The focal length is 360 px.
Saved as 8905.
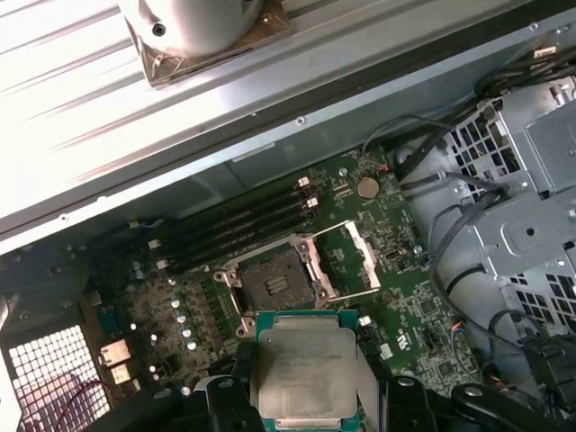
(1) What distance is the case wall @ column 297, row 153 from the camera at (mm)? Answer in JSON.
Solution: {"estimate_mm": 285}
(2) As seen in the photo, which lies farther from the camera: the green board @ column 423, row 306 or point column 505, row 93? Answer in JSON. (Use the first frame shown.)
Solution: {"estimate": "green board @ column 423, row 306"}
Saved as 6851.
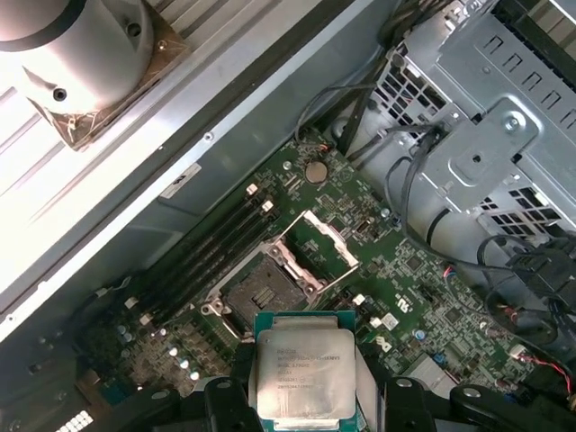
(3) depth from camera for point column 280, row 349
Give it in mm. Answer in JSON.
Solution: {"estimate_mm": 155}
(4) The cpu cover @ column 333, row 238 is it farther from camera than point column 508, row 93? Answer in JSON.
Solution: {"estimate": true}
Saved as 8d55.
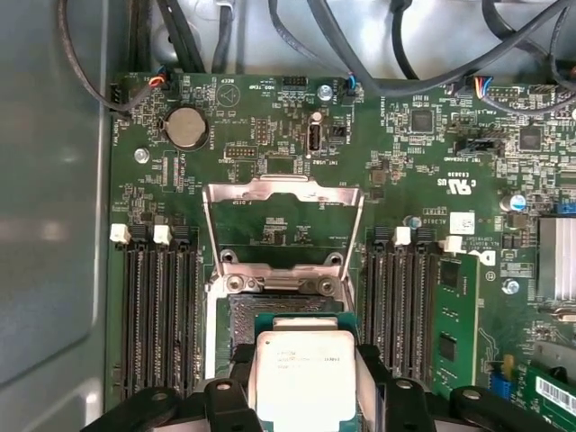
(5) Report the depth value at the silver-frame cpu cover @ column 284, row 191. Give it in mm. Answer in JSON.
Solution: {"estimate_mm": 184}
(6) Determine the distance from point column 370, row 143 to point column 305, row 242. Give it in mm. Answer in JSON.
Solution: {"estimate_mm": 62}
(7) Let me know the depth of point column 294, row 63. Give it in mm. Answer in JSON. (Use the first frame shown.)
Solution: {"estimate_mm": 372}
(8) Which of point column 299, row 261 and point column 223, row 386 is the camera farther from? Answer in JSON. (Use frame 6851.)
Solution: {"estimate": "point column 299, row 261"}
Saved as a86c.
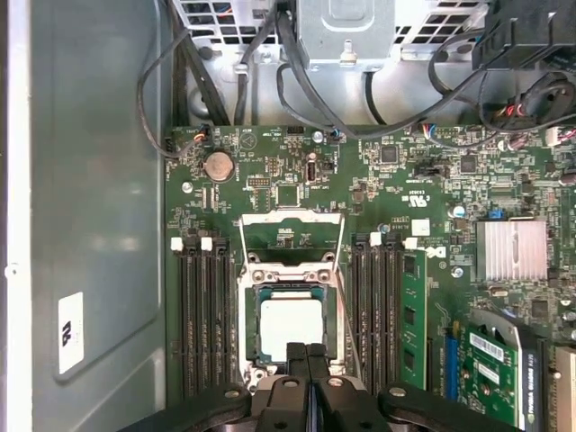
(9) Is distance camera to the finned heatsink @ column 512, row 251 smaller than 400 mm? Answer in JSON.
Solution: {"estimate": true}
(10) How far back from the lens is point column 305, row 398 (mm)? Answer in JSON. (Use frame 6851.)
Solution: {"estimate_mm": 153}
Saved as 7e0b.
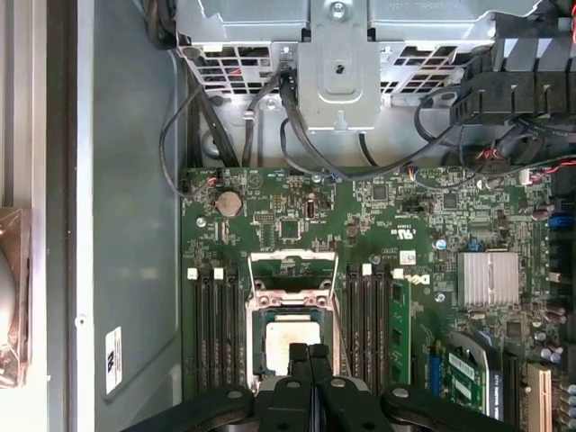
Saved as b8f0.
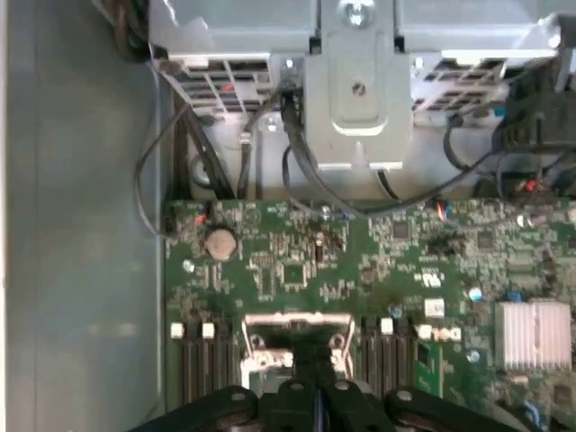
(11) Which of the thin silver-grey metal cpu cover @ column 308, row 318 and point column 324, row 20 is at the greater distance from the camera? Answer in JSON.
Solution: {"estimate": "thin silver-grey metal cpu cover @ column 308, row 318"}
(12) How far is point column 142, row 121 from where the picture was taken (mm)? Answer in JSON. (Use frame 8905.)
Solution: {"estimate_mm": 373}
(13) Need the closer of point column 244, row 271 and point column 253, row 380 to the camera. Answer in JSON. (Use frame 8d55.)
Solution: {"estimate": "point column 253, row 380"}
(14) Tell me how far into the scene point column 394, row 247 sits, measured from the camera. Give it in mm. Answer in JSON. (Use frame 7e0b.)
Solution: {"estimate_mm": 292}
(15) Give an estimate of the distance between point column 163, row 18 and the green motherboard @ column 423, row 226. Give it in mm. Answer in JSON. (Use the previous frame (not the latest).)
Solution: {"estimate_mm": 239}
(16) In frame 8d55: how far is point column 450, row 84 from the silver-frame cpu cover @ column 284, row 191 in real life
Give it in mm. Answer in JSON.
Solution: {"estimate_mm": 105}
